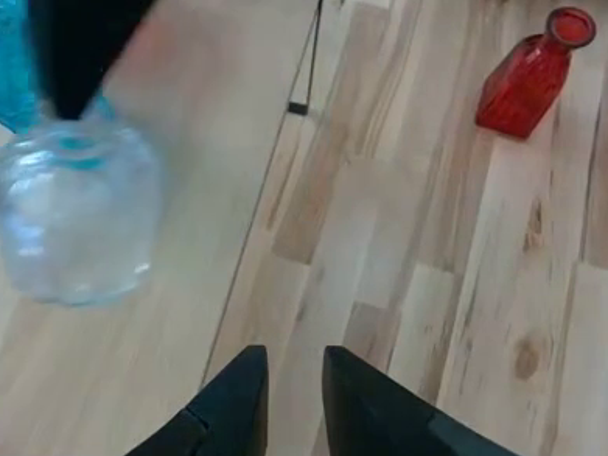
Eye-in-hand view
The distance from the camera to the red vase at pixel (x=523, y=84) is 42.6 centimetres.
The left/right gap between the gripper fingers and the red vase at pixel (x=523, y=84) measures 21.7 centimetres to the right.
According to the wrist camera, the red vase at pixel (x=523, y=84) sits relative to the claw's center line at 6.8 centimetres up.
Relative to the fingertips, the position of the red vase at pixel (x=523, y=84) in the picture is higher.
